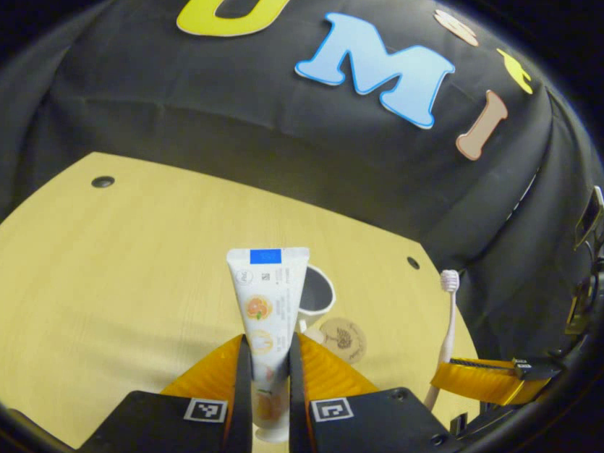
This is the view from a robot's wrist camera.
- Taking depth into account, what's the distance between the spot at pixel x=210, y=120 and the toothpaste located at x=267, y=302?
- Around 56.7 cm.
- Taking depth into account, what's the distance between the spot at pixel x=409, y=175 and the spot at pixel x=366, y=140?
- Around 19.2 cm.
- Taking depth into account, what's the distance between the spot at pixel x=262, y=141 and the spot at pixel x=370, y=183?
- Around 33.7 cm.
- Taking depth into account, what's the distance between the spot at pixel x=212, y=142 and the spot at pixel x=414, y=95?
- Around 57.2 cm.
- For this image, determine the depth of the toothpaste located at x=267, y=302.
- Around 10.3 cm.
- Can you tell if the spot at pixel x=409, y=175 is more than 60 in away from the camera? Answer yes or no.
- No.
